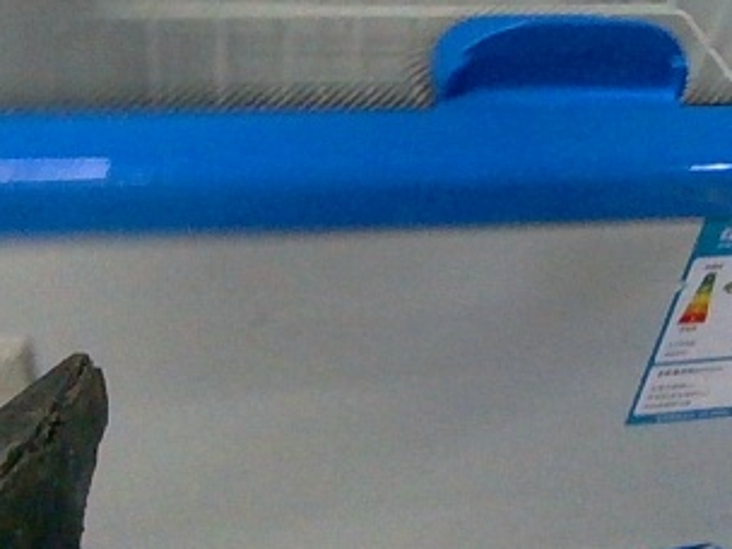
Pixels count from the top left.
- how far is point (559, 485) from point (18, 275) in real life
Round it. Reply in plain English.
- Taking depth into account, point (18, 275) and point (559, 485) are 22 centimeters apart.
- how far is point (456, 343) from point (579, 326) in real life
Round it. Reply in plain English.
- Taking depth into account, point (579, 326) and point (456, 343) are 4 centimeters apart.
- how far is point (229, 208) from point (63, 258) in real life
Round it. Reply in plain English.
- Taking depth into account, point (63, 258) and point (229, 208) are 5 centimeters apart.
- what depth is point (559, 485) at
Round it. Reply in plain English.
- Point (559, 485) appears at a camera distance of 38 centimeters.
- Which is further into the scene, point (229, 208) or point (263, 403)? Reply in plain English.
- Of point (229, 208) and point (263, 403), the more distant from the viewpoint is point (263, 403).
